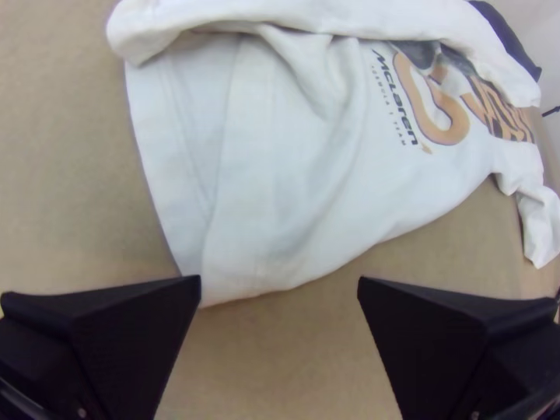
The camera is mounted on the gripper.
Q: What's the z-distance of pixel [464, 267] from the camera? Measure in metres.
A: 0.190
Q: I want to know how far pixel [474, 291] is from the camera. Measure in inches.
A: 7.5
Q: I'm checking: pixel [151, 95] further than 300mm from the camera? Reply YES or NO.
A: NO
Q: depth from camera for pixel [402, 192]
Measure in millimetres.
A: 173
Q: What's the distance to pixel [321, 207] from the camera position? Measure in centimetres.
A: 15.5
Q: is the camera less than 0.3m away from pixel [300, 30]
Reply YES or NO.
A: YES
